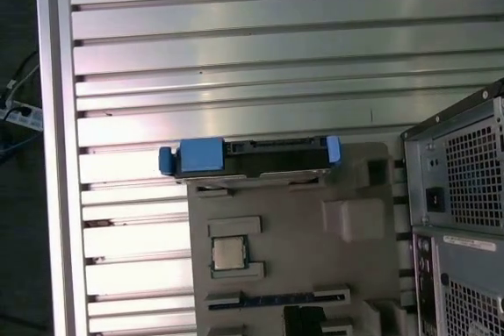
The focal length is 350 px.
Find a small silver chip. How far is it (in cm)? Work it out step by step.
Position in the image: (229, 249)
Edges: (212, 253), (246, 253)
Apparent span = 246 - 212 = 34 px
Real span ≈ 3.4 cm
Depth = focal length × real span / apparent span = 350 × 3.4 / 34 = 35.0 cm
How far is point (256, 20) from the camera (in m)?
0.387
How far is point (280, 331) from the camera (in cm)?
36.2
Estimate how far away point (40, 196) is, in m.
1.188
